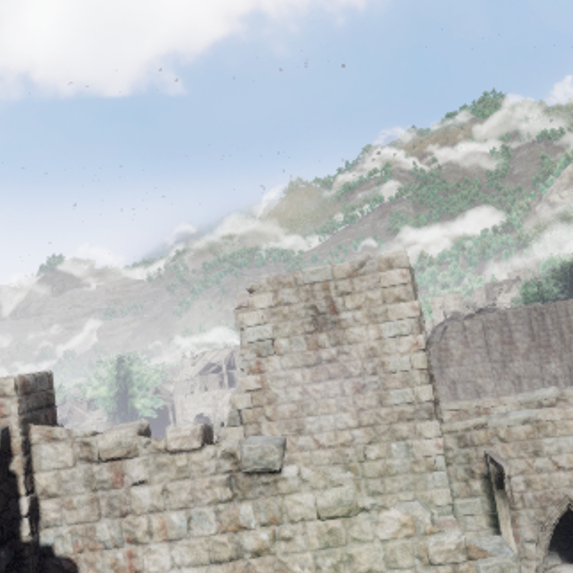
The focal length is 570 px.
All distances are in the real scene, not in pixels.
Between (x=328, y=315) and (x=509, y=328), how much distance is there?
29463 mm

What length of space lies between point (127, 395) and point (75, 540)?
71.6 m

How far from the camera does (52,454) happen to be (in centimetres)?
1003

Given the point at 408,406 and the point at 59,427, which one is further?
the point at 408,406

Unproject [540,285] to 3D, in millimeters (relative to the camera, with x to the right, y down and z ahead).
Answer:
(30064, 142, 66113)

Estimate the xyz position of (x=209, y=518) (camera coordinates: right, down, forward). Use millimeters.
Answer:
(-1277, 3928, 9615)

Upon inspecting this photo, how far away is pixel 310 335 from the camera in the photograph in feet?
48.0

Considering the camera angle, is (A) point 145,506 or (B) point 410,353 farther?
(B) point 410,353

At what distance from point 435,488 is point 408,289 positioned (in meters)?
4.87

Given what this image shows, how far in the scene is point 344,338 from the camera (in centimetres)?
1440

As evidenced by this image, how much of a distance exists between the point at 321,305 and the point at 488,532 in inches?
284

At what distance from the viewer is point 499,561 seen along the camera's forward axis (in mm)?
9054

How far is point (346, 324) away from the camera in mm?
14414

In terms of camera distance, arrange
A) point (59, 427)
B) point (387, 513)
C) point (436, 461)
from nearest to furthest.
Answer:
point (387, 513) → point (59, 427) → point (436, 461)

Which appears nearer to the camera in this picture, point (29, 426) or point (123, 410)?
point (29, 426)

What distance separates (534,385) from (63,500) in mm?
35861

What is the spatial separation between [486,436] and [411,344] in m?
3.23

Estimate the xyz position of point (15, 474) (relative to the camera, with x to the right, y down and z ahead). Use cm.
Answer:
(-455, 320, 979)

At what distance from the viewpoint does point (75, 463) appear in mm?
9971

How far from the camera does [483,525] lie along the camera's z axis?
1438cm

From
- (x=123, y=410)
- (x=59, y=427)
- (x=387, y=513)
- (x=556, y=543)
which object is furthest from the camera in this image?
(x=123, y=410)

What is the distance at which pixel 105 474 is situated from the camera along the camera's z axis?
9.90 metres

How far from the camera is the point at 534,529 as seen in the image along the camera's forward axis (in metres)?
14.1
